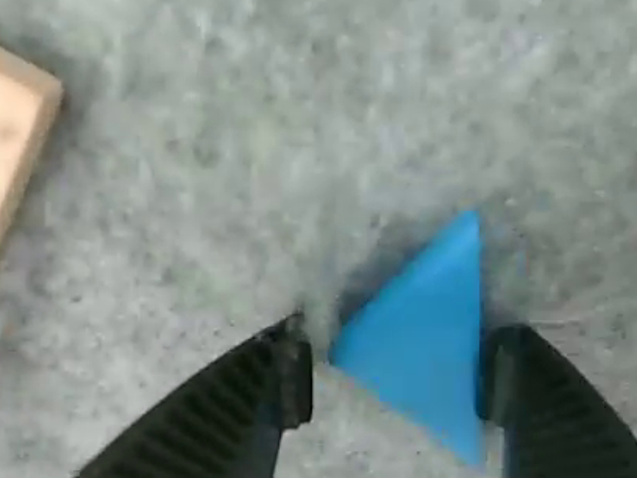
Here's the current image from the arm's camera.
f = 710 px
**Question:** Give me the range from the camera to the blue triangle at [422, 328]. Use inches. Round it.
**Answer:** Close to 4 in.

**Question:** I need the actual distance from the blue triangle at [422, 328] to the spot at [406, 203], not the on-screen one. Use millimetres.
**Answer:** Looks like 20 mm.

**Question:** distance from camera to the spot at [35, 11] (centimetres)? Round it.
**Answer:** Depth: 10 cm.

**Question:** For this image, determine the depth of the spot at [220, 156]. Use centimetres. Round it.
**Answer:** About 11 cm from the camera.

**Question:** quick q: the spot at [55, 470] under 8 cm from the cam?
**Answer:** No

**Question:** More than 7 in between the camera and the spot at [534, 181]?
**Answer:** No

